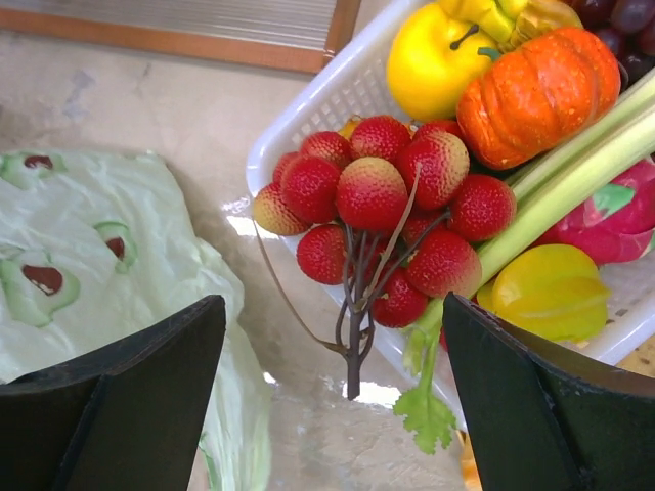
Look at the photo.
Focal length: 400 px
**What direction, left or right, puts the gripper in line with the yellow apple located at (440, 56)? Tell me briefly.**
Should be right.

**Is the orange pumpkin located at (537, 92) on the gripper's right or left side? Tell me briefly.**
For the orange pumpkin located at (537, 92), it's right.

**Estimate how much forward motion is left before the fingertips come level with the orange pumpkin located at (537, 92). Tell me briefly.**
Roughly 9.6cm ahead of the tips.

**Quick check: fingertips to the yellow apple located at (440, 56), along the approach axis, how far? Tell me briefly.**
Roughly 18.0cm ahead of the tips.

